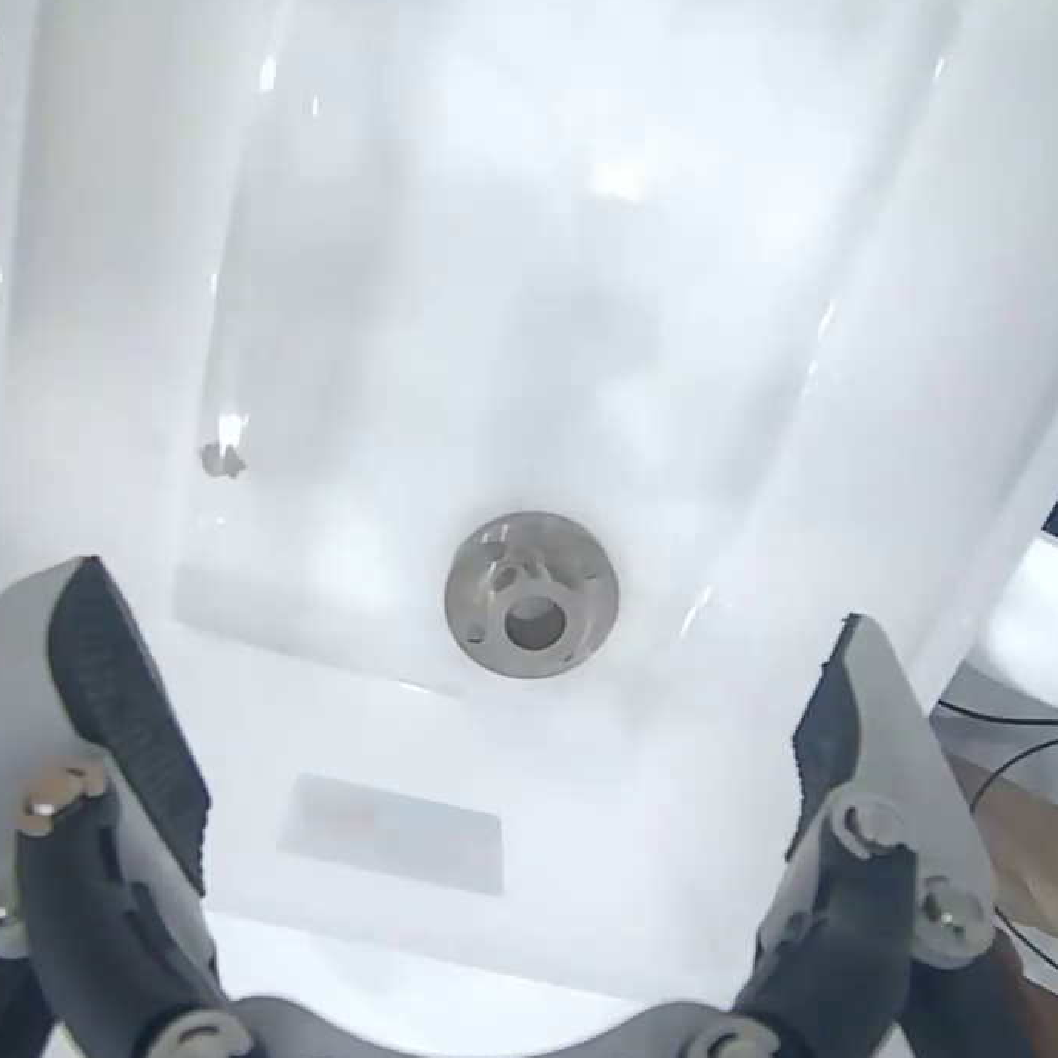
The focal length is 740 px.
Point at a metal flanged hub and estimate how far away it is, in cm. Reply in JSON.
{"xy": [533, 590], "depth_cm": 22.4}
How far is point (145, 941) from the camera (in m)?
0.07
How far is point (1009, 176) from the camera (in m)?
0.19
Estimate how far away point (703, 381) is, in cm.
21.7
